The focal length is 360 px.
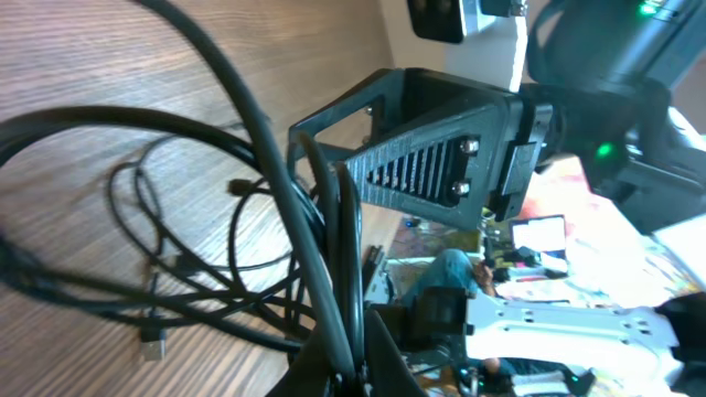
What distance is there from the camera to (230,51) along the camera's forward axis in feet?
1.105

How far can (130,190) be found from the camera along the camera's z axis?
0.783ft

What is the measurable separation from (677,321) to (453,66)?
374 mm

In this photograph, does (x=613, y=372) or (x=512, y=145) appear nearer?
(x=512, y=145)

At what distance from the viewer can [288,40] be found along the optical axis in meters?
0.430

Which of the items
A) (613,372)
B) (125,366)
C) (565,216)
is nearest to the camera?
(125,366)

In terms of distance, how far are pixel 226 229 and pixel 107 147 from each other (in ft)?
0.380

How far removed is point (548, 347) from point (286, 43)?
452 mm

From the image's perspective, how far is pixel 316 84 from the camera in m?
0.483

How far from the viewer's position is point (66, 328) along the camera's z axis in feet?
0.652

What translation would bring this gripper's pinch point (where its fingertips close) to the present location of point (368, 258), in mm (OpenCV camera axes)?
(26, 63, 489)

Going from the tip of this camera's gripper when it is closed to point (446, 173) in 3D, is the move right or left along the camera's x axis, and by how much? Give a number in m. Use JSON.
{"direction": "right", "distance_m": 0.045}

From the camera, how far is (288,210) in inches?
2.57

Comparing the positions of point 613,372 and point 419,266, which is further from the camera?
point 419,266

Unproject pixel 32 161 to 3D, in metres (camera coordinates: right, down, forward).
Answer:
(-0.174, -0.021, 0.191)

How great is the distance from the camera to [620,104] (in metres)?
0.215

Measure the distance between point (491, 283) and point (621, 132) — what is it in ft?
6.475

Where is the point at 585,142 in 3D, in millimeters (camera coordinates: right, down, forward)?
(151, -37, 231)

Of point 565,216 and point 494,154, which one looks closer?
point 494,154

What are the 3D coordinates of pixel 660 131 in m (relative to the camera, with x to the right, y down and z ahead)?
(0.184, -0.041, 0.212)

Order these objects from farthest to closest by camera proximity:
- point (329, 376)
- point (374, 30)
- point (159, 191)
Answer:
point (374, 30)
point (159, 191)
point (329, 376)

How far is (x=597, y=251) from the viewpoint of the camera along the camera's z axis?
2.248 m

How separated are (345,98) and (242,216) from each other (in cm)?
18.3

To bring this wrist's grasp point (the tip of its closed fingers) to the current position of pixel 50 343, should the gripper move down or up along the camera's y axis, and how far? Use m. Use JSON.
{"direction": "down", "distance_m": 0.044}

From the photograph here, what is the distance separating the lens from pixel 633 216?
0.234m

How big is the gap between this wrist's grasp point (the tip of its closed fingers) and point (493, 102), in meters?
0.113

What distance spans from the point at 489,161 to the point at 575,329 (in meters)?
0.312
